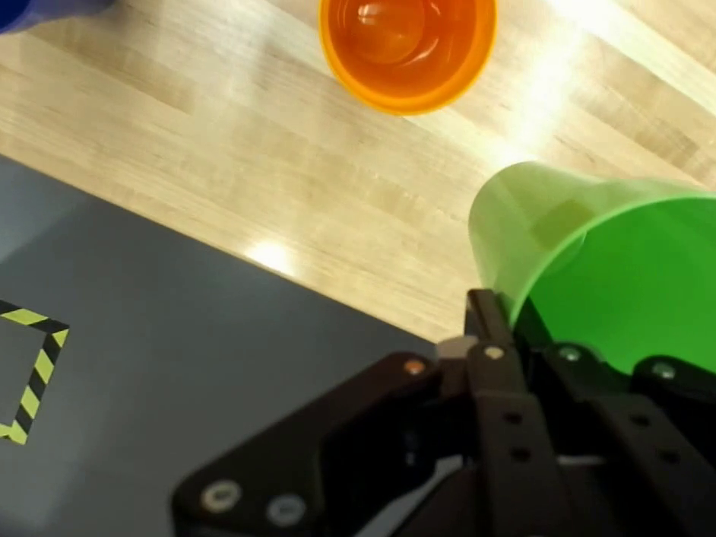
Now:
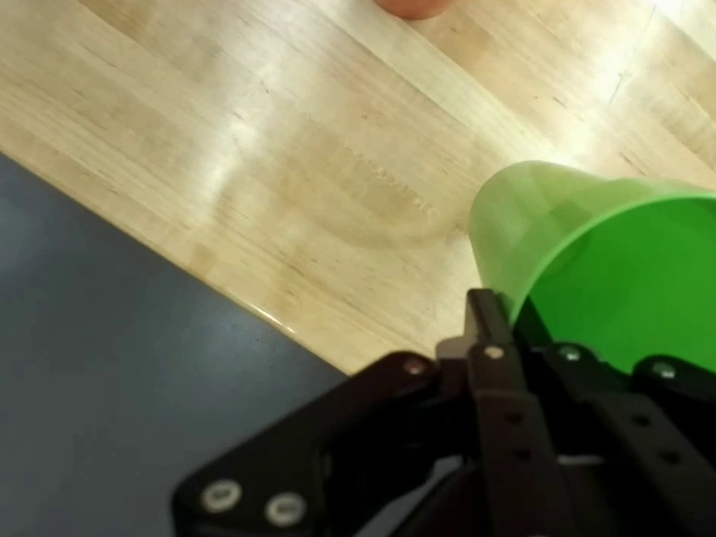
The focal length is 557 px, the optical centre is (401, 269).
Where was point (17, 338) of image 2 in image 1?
[92, 272]
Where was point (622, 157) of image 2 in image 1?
[557, 139]
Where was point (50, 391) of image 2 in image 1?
[129, 311]
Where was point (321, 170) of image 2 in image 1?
[334, 183]
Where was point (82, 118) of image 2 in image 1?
[162, 172]
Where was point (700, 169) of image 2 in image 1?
[620, 140]
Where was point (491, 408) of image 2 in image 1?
on the gripper
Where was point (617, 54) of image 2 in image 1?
[547, 63]
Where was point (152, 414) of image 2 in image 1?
[217, 321]
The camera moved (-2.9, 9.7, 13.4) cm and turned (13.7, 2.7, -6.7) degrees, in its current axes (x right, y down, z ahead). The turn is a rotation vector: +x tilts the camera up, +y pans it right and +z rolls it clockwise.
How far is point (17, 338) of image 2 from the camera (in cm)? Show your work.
Match in image 1: (92, 272)
Lens distortion: small
Corrected for the turn = (92, 272) rotated by (-13.7, -2.7, 6.7) degrees = (43, 369)
Shift in y = 369 - 338 = 31 px
Pixels from centre = 369 - 269 = 100 px
Depth = (focal length × move down - pixels from centre × move ahead) / shift = (557 × 9.7 - 100 × 13.4) / 31 = (5402.9 - 1340) / 31 = 4062.9 / 31 = 131.1 cm
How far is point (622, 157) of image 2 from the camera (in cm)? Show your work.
Match in image 1: (557, 139)
Lens distortion: small
Corrected for the turn = (557, 139) rotated by (-13.7, -2.7, 6.7) degrees = (532, 292)
Shift in y = 292 - 157 = 135 px
Pixels from centre = 292 - 269 = 23 px
Depth = (focal length × move down - pixels from centre × move ahead) / shift = (557 × 9.7 - 23 × 13.4) / 135 = (5402.9 - 308.2) / 135 = 5094.7 / 135 = 37.7 cm
